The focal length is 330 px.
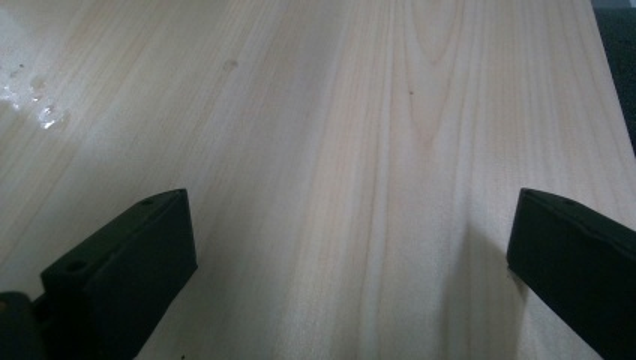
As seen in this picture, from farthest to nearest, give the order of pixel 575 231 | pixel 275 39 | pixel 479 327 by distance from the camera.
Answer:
1. pixel 275 39
2. pixel 479 327
3. pixel 575 231

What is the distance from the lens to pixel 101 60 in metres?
0.132

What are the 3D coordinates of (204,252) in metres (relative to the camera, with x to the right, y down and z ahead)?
(-0.035, 0.022, 0.099)

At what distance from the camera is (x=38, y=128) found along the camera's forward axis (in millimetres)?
118

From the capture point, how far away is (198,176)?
0.362 ft

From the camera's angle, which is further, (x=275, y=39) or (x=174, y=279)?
(x=275, y=39)

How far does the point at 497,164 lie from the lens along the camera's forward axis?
11.4cm

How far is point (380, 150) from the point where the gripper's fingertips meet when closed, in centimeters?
2.2

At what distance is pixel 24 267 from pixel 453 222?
0.132 meters

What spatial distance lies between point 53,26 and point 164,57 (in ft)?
0.180

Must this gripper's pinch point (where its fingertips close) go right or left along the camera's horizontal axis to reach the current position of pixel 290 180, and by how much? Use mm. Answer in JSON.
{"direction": "left", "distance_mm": 19}

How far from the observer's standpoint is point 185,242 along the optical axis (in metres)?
0.079

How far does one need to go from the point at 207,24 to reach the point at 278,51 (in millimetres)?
36

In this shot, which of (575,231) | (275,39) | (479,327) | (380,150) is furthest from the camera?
(275,39)

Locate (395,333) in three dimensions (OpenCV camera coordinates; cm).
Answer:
(2.1, 4.3, 9.0)

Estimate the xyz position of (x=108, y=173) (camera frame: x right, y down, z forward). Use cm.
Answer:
(-7.2, -0.2, 11.0)

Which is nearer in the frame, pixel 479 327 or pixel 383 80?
pixel 479 327

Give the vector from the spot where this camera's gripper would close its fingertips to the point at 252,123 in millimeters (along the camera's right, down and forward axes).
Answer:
(-34, -28, 6)

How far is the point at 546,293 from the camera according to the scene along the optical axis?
7.2 centimetres

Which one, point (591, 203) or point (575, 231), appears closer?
point (575, 231)

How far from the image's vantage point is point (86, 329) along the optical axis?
52 mm

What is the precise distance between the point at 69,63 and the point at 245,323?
126mm

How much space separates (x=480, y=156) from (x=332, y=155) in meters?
0.053

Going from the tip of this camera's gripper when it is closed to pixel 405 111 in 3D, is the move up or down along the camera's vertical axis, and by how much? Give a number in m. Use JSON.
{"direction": "up", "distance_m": 0.033}

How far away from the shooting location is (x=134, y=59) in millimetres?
133

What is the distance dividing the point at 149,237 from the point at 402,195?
7.6 cm

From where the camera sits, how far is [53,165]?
111 mm
